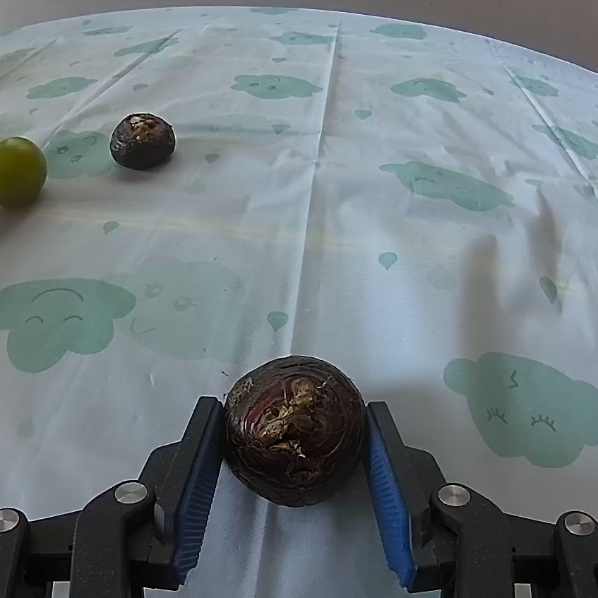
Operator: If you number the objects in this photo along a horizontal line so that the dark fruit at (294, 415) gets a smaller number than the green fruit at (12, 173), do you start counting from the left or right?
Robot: Right
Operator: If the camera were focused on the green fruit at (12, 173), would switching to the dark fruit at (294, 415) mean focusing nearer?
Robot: Yes
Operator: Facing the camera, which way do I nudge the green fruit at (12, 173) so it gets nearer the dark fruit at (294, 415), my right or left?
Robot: Left
